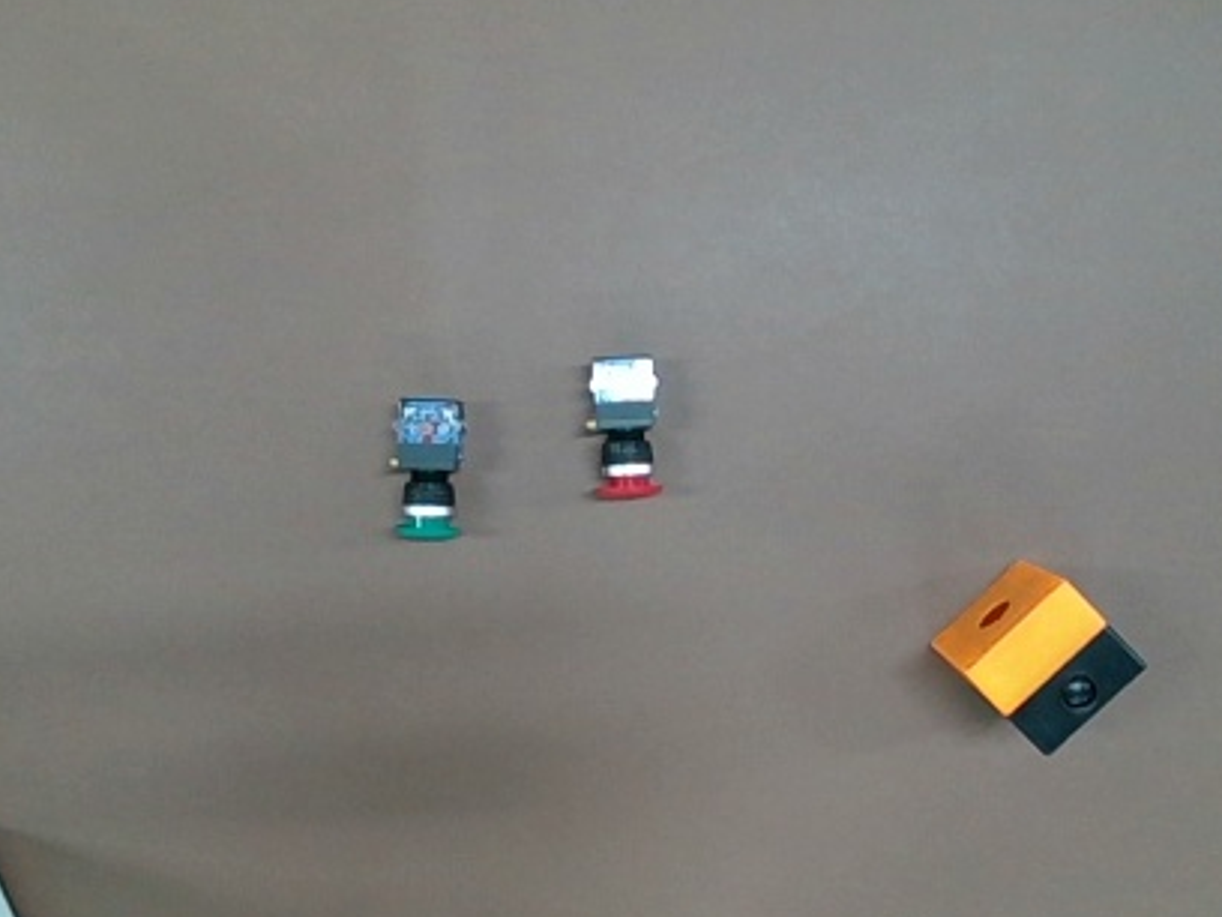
Question: What width must the gripper clear to close on the orange block?
Answer: Best guess: 73 mm.

Question: At what distance from the camera does the orange block appear?
Answer: It's about 604 mm away.

